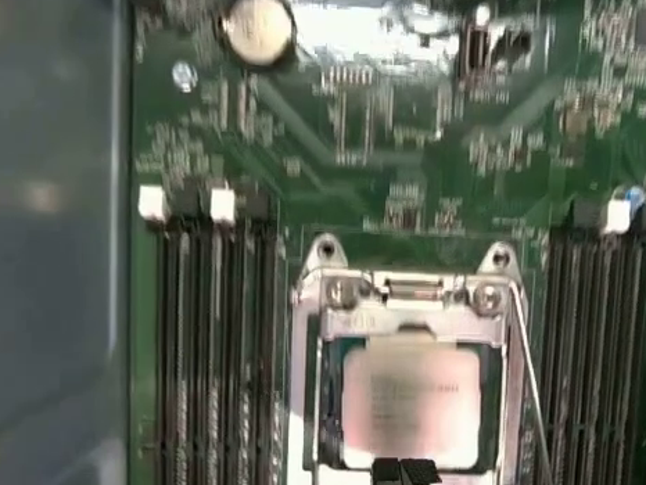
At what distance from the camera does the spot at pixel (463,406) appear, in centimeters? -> about 17.0 centimetres
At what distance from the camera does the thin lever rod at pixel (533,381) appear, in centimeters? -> about 17.4 centimetres
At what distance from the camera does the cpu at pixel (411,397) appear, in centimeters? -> about 17.1 centimetres
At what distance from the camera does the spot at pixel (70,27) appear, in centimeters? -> about 15.0 centimetres
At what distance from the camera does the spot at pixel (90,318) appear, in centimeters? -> about 16.4 centimetres
